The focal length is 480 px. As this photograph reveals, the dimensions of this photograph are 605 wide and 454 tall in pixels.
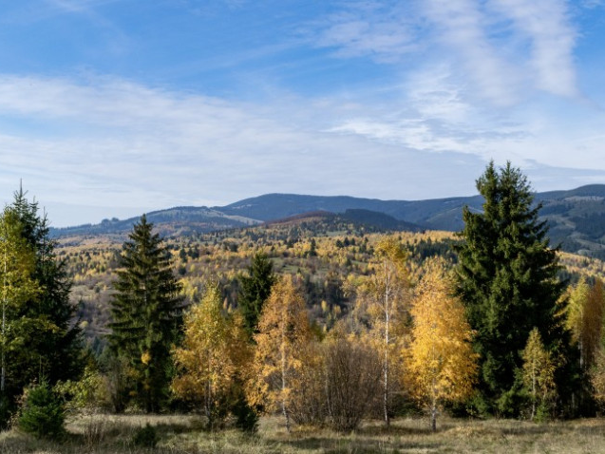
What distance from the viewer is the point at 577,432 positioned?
25.4 m

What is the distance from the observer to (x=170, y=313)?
43.8 metres

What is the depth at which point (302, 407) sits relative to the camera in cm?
2770

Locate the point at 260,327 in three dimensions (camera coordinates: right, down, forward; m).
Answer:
(-2.72, 6.54, 31.56)

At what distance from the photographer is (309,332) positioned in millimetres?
33346

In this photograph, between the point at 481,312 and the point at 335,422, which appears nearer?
the point at 335,422

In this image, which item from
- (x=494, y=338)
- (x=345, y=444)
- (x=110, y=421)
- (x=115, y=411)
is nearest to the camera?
(x=345, y=444)

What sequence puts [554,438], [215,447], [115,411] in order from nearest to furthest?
[215,447], [554,438], [115,411]

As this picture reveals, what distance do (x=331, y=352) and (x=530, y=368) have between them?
1472 cm

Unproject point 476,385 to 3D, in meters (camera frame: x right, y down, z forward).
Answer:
(11.95, 10.89, 33.42)

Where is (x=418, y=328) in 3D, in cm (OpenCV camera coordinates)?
(646, 564, 2706)

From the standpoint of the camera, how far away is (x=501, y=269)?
33783 mm

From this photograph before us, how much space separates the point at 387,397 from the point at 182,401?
2258 cm

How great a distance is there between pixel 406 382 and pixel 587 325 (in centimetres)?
4752

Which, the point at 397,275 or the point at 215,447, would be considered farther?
the point at 397,275

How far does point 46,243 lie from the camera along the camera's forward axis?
3187 cm

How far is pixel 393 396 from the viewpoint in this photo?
3301 centimetres

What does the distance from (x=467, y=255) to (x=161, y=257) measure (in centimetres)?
2543

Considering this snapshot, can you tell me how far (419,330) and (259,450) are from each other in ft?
45.5

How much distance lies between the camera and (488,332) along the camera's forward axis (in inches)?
1314

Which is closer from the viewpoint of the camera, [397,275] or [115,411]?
[397,275]

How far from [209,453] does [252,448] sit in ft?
6.83

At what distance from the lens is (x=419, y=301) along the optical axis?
2775cm
